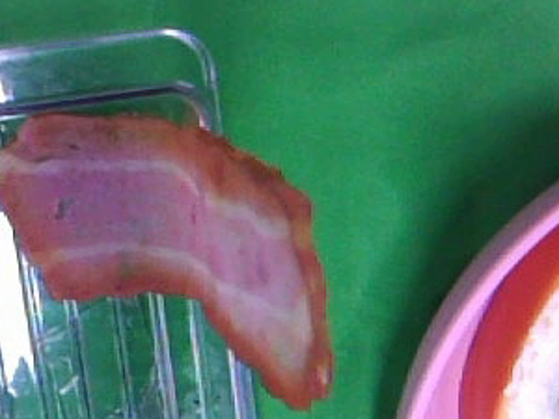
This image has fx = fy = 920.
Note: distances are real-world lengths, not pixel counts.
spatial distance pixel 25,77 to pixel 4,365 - 3.1 inches.
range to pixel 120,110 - 9.2 inches.
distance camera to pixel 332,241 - 10.0 inches.
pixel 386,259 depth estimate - 10.1 inches.
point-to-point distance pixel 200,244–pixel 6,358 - 2.9 inches.
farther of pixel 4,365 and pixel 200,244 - Pixel 4,365.
